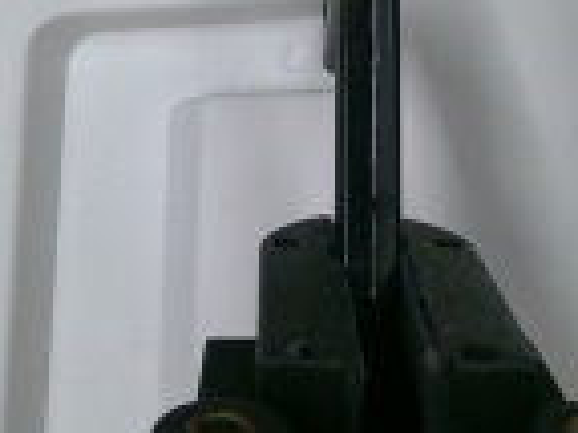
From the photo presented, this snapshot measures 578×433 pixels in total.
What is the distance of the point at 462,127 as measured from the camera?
12.0 centimetres

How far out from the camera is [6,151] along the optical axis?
0.141 metres

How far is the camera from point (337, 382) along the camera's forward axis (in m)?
0.073

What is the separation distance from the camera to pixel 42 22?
5.75 inches

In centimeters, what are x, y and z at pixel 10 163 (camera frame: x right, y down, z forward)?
(-4.5, -0.8, 14.0)

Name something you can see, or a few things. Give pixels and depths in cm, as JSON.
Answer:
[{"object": "thin black bar", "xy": [369, 82], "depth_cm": 9.0}]

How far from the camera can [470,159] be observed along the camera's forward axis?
11.8 cm

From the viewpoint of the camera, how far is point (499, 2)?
0.402 ft

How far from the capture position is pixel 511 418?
72mm

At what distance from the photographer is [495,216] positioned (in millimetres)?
115

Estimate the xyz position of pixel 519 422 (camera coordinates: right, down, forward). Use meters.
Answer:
(0.019, 0.017, 0.072)
